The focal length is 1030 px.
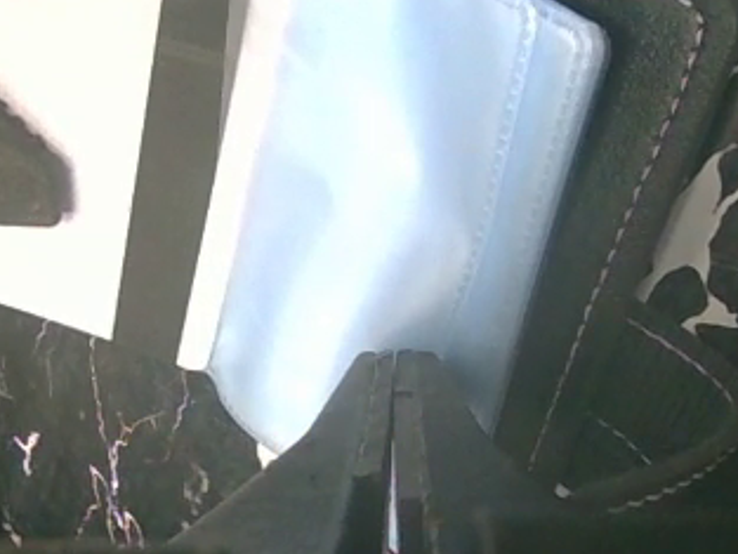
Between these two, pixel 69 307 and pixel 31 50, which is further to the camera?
pixel 69 307

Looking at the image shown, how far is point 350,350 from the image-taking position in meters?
0.156

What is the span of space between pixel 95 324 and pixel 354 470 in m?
0.105

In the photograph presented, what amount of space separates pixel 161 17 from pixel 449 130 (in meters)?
0.050

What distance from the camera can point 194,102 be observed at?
0.158 metres

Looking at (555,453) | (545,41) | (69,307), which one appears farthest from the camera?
(69,307)

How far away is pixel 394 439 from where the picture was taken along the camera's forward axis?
4.21 inches

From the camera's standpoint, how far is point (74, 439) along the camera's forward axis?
24.0 cm

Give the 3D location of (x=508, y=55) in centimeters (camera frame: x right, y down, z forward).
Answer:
(1.7, -2.7, 12.1)

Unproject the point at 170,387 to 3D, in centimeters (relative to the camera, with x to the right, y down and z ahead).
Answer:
(-4.0, 2.2, 20.9)

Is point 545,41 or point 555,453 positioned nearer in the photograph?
point 545,41

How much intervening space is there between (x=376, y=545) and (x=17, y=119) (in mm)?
111

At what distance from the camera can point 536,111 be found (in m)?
0.120

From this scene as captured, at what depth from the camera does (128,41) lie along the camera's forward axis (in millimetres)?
154

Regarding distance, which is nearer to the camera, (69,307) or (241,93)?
(241,93)

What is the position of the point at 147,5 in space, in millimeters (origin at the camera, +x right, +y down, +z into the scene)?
(-33, -40, 151)

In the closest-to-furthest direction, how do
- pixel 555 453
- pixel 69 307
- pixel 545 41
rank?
pixel 545 41 < pixel 555 453 < pixel 69 307

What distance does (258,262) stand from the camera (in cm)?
16.7

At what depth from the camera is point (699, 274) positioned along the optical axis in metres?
0.126

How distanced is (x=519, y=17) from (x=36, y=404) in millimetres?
172

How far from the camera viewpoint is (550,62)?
0.117 m

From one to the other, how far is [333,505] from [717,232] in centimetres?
6.3

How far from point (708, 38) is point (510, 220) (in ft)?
0.106
